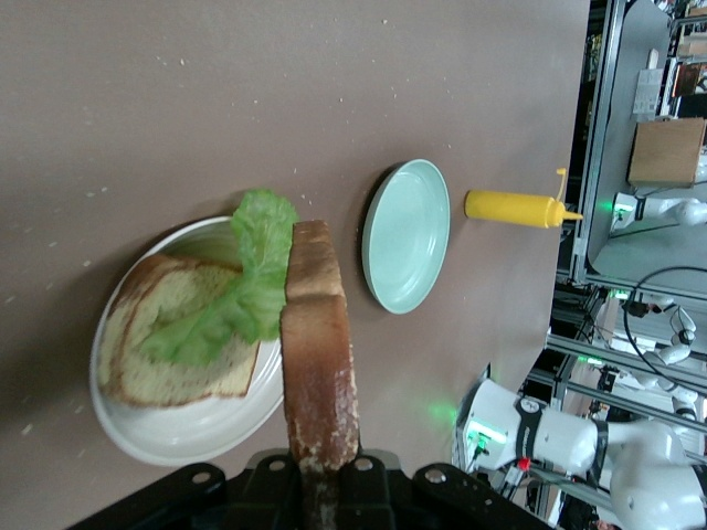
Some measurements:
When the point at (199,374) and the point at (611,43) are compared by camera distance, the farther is the point at (611,43).
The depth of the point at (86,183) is 27.2 centimeters.
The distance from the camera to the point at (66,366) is 28.3 centimeters.
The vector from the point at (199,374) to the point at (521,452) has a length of 80.6 centimeters.
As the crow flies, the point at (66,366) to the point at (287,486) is 24.8 centimeters.
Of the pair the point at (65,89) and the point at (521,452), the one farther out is the point at (521,452).
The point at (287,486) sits 10.8 centimeters from the camera.
